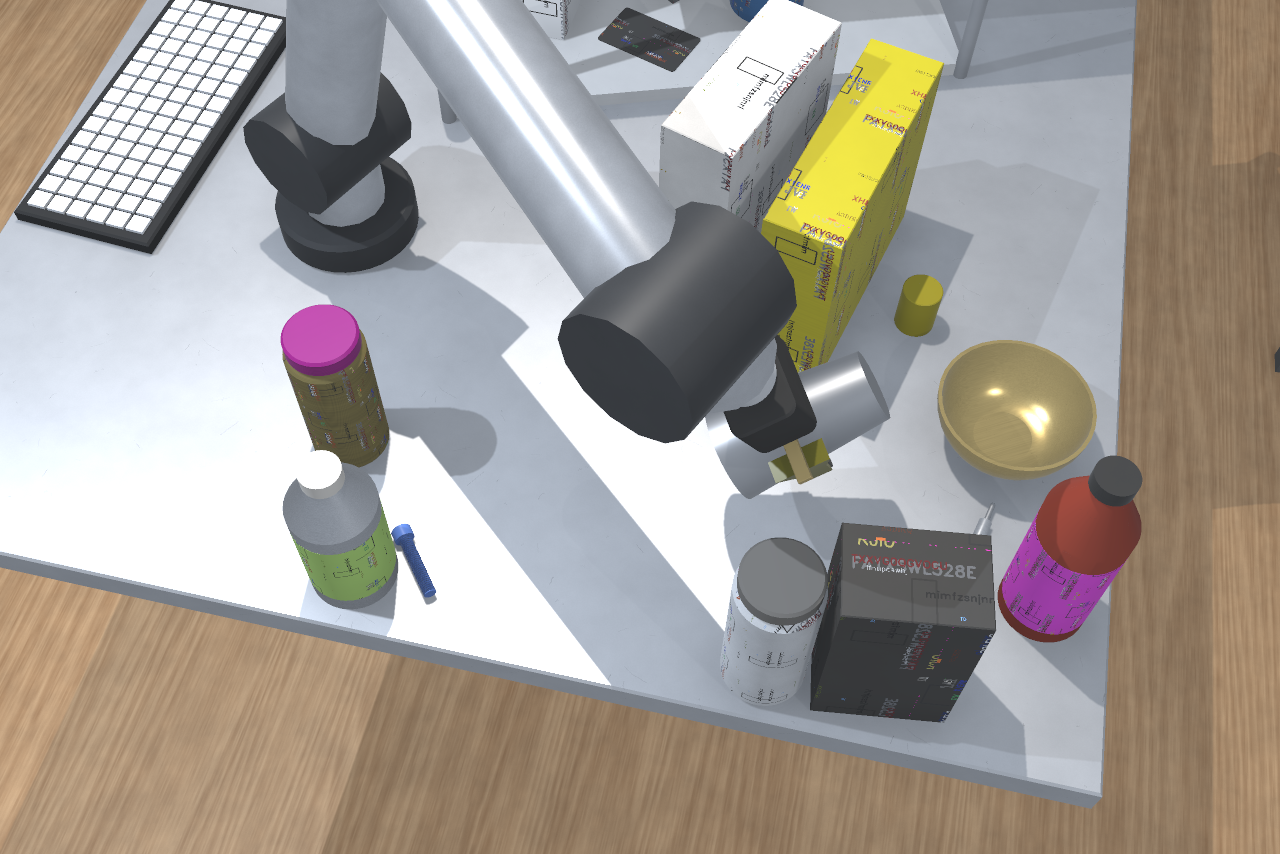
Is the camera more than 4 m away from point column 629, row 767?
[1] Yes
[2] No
2
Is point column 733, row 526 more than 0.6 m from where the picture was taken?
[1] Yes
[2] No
1
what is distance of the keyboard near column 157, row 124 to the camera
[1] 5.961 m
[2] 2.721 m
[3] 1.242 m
3
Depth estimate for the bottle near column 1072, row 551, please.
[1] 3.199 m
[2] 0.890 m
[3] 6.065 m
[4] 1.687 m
2
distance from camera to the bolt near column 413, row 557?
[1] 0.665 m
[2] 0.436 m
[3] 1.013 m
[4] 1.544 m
3
